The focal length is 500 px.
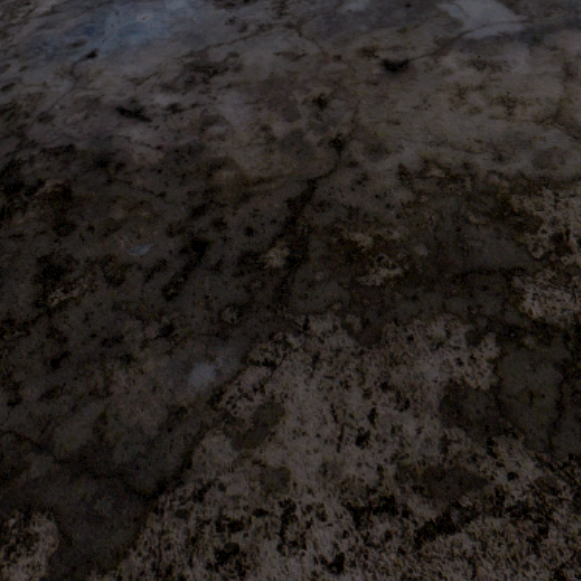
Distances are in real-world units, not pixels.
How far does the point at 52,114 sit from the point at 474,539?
2.31 meters

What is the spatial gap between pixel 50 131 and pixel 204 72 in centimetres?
76

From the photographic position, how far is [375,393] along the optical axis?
139cm

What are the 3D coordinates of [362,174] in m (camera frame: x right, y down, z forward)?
(0.27, -0.44, 1.86)

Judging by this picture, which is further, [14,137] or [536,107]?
[14,137]

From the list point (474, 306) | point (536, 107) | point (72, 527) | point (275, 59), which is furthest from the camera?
point (275, 59)

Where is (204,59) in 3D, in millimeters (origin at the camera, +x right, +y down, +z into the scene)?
(-424, -1136, 2379)

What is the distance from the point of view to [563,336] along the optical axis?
1441 millimetres

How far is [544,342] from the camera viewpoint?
1.44 metres

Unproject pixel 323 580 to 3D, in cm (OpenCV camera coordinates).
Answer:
(7, 65, 116)

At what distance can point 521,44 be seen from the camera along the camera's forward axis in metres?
2.24

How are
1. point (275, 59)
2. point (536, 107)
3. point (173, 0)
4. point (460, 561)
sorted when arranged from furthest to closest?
1. point (173, 0)
2. point (275, 59)
3. point (536, 107)
4. point (460, 561)

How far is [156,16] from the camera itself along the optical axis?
105 inches

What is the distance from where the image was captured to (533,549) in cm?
116

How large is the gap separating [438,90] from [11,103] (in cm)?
198

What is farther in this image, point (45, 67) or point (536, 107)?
point (45, 67)

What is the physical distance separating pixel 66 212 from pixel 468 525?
66.0 inches

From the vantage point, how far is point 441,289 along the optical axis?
1556 millimetres

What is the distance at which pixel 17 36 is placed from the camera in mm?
2663

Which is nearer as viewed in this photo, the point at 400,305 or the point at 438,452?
the point at 438,452

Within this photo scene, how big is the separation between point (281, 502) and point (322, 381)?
1.10ft

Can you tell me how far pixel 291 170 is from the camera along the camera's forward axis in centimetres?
190

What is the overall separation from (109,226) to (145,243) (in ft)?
0.58
